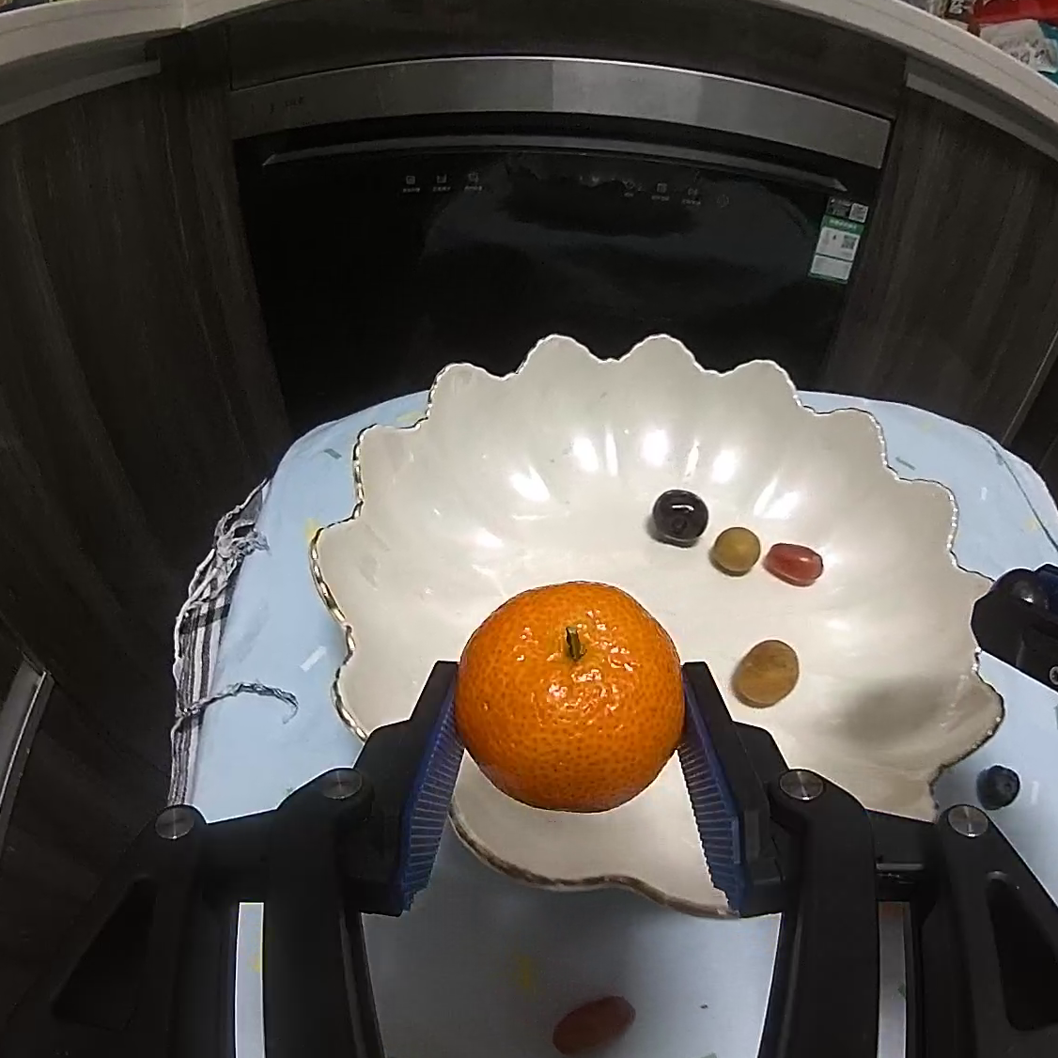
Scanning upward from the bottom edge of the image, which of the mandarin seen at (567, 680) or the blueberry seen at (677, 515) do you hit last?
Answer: The blueberry
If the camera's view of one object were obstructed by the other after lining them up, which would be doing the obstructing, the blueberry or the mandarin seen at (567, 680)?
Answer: The mandarin
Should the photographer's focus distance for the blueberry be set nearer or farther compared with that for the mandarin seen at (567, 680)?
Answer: Farther
